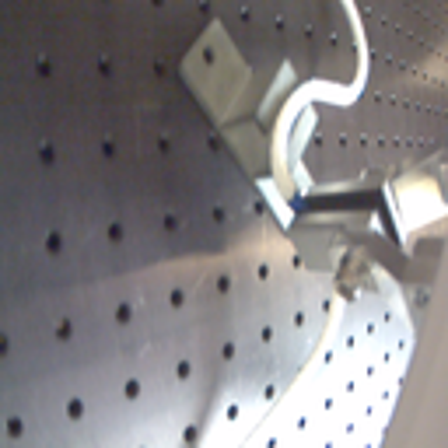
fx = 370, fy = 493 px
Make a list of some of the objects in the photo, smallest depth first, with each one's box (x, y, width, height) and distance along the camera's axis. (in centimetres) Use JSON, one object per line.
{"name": "metal bracket", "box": [178, 21, 140, 161], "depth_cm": 15.4}
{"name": "white cable", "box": [270, 0, 101, 203], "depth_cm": 15.7}

